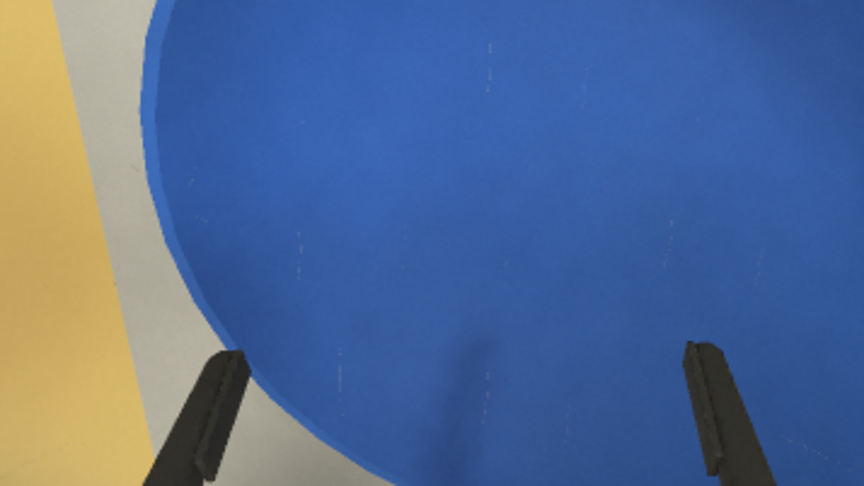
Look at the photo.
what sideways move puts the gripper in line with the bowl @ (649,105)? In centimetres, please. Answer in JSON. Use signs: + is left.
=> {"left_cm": -3.8}
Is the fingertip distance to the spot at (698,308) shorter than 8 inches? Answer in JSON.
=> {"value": true}
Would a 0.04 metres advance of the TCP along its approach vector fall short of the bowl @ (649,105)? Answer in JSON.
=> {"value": true}
